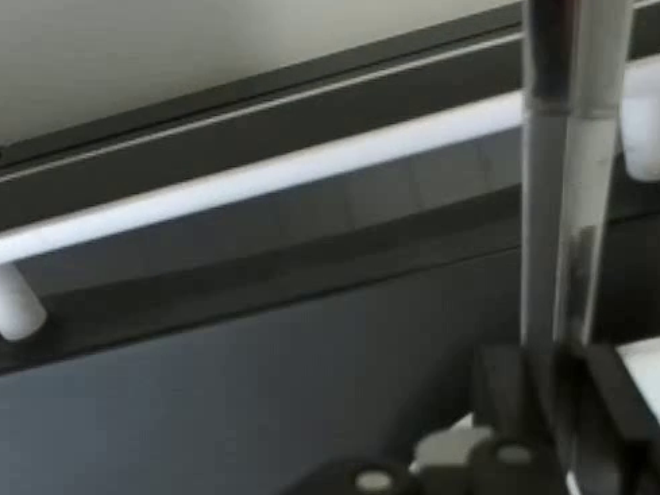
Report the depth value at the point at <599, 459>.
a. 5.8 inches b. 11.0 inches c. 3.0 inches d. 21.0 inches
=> a
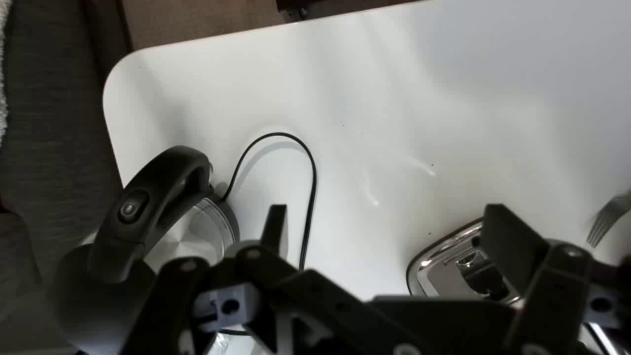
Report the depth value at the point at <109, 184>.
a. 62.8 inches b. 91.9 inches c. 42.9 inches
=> c
